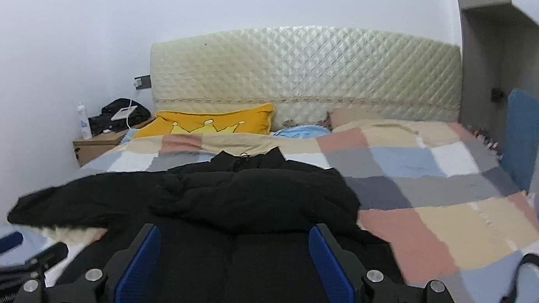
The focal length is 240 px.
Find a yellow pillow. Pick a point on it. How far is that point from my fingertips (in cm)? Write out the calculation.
Where the fingertips would meet: pixel (236, 229), depth ≈ 12.9 cm
Yellow pillow: pixel (255, 120), depth ≈ 102.4 cm
Forward = object depth − fingertip depth = 102.4 − 12.9 = 89.5 cm
Right of the fingertips ≈ 8.9 cm
Down from the fingertips ≈ -22.2 cm
Straight-line distance = √(forward² + right² + down²) = √(89.5² + 8.9² + (-22.2)²) = 92.6 cm
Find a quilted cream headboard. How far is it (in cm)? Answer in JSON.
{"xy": [309, 71], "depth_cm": 104.5}
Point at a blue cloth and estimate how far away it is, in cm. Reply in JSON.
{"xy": [305, 130], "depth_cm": 101.2}
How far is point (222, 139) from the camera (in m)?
0.910
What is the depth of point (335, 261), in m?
0.080
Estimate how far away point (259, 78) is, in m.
1.126
